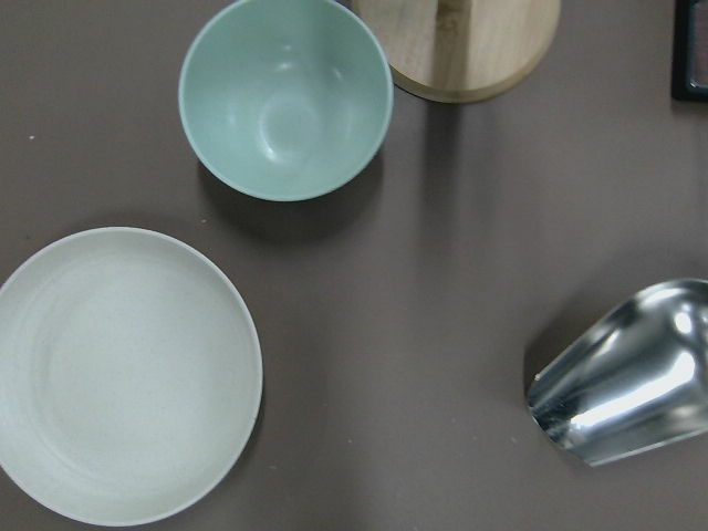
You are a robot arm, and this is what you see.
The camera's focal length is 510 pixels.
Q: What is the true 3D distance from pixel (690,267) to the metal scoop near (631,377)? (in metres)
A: ~0.096 metres.
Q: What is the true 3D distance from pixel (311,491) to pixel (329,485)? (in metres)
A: ~0.013 metres.
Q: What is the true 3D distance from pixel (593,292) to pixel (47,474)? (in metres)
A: ~0.405 metres.
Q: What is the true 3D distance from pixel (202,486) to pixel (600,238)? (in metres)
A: ~0.325 metres.
